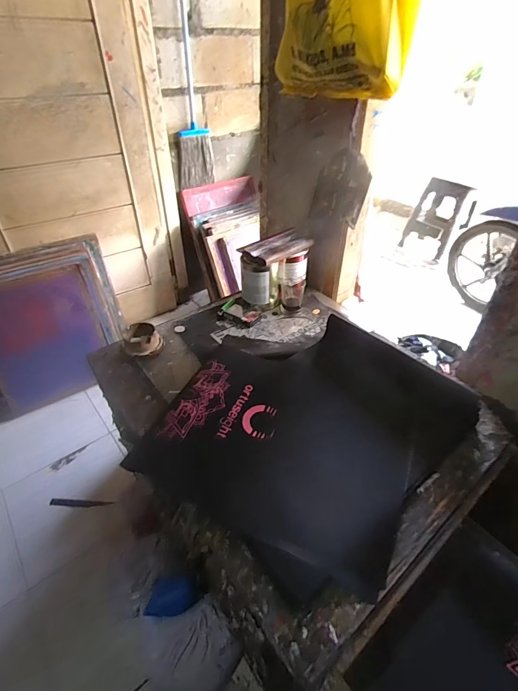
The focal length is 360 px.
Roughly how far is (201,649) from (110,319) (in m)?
1.29

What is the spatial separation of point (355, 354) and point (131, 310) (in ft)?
4.83

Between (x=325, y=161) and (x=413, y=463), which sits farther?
(x=325, y=161)

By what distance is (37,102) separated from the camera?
4.361 feet

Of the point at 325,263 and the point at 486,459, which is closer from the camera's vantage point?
the point at 486,459

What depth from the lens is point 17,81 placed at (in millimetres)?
1274

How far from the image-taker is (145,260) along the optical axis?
6.086 ft

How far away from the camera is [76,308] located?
4.930 feet

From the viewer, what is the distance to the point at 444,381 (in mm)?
715

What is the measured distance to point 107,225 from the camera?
1675mm

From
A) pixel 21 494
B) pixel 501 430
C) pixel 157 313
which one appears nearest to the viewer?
pixel 501 430

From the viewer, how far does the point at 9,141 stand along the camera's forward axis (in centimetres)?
133.3

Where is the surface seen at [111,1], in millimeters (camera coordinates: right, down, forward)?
(-532, -1238, 1293)

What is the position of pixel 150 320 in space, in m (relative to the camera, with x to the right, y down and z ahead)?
(-0.608, -0.142, 2.017)

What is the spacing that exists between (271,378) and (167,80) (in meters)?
1.60

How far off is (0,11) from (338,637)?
1.87 metres

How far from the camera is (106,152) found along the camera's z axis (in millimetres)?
1533

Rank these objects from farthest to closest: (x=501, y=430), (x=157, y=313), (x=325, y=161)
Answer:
(x=157, y=313) > (x=325, y=161) > (x=501, y=430)

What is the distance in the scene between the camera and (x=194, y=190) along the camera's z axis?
1912mm

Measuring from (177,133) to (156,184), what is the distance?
10.95 inches

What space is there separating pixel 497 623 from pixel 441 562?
86mm

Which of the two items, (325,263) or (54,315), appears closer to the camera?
(325,263)

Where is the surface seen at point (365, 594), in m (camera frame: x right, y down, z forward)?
(0.150, 0.351, 0.506)
